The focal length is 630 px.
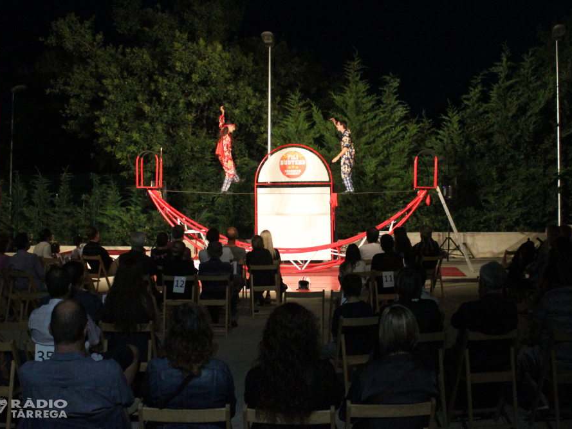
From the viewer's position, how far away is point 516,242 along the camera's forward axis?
55.4ft

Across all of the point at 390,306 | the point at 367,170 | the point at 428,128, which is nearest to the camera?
the point at 390,306

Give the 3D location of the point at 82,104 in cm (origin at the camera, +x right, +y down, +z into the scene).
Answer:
(-688, -372, 2139)

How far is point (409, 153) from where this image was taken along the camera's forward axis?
20080 millimetres

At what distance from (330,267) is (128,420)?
11.3m

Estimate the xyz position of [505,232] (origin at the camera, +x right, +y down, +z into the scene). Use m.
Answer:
(5.96, 0.49, 17.04)

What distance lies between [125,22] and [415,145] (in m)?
10.8

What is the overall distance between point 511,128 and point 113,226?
38.6 feet

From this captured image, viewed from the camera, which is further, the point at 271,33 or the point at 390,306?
the point at 271,33

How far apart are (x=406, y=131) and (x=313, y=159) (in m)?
8.74

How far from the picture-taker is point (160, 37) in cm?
2055

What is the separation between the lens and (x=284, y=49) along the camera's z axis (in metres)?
24.4

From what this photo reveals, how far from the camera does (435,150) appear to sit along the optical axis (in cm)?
1832

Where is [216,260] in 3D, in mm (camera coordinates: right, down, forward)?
(-807, 531, 7326)

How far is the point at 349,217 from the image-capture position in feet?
60.6

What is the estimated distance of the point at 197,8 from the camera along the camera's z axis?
2104cm

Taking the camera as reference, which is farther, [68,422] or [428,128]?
[428,128]

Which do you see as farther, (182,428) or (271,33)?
(271,33)

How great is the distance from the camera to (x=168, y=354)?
3.05 m

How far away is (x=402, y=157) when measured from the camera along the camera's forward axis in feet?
61.6

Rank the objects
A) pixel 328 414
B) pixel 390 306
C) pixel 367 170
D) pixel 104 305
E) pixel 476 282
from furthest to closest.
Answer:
pixel 367 170 → pixel 476 282 → pixel 104 305 → pixel 390 306 → pixel 328 414

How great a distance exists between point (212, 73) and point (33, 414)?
17466mm

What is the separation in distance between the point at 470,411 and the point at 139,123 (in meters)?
17.5
